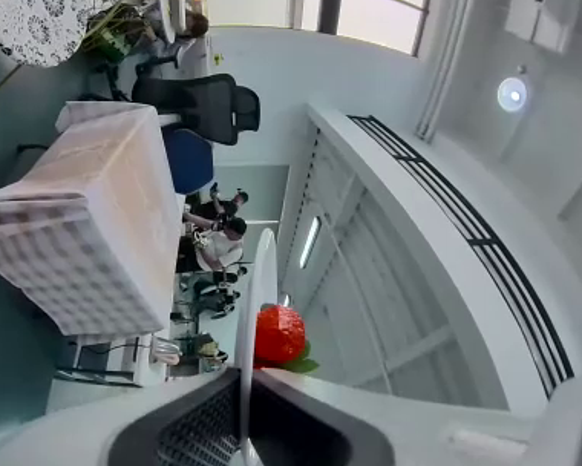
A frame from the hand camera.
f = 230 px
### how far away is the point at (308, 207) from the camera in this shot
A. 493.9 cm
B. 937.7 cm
A

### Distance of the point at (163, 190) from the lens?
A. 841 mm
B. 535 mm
A

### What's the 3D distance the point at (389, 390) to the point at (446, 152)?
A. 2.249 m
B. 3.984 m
B

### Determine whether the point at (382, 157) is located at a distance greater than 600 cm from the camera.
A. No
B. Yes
A

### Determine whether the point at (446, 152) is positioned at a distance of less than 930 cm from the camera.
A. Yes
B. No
A

